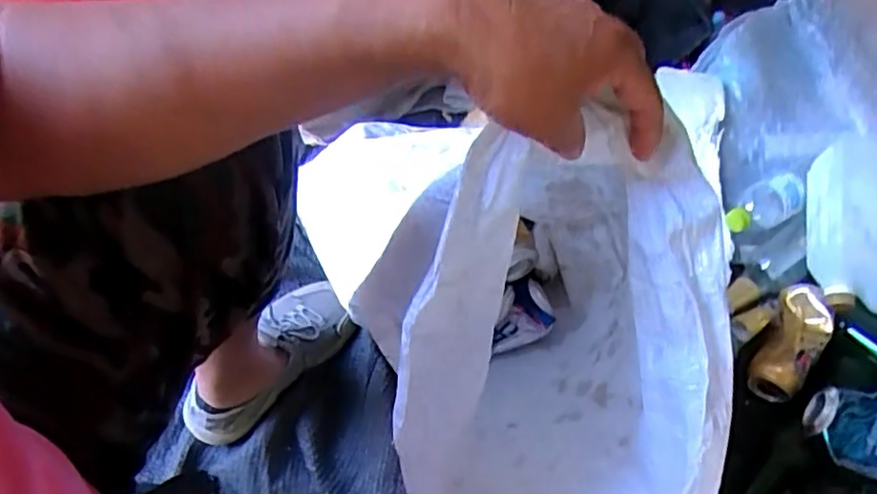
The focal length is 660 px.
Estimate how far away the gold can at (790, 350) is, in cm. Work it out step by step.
Edges: (818, 287), (767, 401)
Actual size ≈ 16.4 cm
Size in pixels = √((818 − 767)² + (401 − 287)²) = 125 px
Distance from the camera = focal length × actual size ÷ size in pixels = 660 × 16.4 ÷ 125 = 86.6 cm
